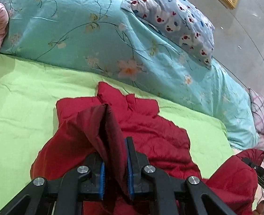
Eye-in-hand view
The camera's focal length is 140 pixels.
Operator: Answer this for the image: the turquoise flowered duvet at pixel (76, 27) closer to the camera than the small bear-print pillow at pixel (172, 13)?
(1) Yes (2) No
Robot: (1) Yes
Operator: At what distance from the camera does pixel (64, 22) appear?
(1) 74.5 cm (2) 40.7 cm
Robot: (2) 40.7 cm
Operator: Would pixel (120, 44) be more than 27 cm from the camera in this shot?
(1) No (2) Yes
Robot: (2) Yes
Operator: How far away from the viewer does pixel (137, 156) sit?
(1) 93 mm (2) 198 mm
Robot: (1) 93 mm
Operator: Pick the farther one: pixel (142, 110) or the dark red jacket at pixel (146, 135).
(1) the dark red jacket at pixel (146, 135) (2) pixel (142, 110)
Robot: (2) pixel (142, 110)
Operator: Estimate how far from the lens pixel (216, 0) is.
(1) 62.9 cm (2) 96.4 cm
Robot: (1) 62.9 cm
